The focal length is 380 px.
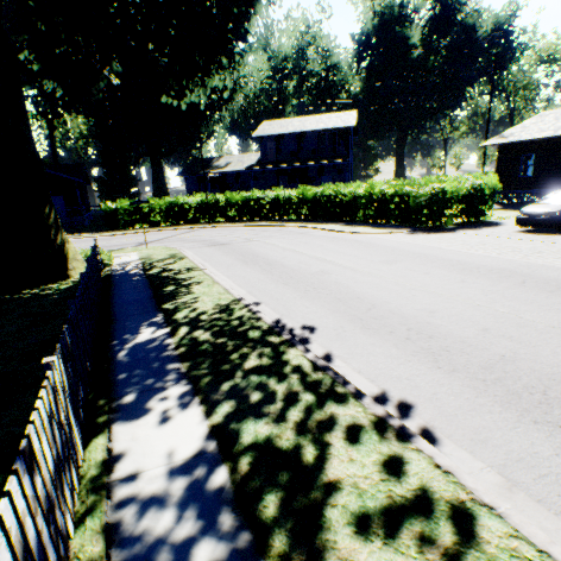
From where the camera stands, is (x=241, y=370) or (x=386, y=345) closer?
(x=241, y=370)

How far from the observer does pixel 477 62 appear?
78.0 m

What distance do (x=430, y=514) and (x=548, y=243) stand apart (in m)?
15.1

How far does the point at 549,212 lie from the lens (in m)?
17.1

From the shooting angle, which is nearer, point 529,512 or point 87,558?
point 87,558

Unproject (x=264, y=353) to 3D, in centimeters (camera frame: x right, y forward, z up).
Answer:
(-29, 647, -129)

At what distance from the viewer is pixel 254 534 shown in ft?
9.83

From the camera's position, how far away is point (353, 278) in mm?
11524

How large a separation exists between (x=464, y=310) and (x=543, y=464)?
4.77 meters

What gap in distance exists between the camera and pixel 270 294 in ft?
34.4

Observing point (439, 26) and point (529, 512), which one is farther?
point (439, 26)

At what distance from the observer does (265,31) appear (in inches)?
3210

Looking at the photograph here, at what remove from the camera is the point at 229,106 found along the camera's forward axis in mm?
66198

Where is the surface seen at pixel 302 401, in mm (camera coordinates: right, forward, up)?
(287, 4950, -1623)

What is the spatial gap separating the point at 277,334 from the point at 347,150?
133 feet

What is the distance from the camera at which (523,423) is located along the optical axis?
4.46 meters

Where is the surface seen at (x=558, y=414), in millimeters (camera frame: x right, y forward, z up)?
(3341, 4608, -1634)

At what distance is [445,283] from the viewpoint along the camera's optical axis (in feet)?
34.1

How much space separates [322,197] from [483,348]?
883 inches

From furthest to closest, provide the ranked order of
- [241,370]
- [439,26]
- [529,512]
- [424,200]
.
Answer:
[439,26] → [424,200] → [241,370] → [529,512]

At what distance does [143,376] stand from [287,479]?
326 centimetres

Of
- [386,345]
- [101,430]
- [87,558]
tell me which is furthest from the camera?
[386,345]

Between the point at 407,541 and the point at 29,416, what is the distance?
506cm
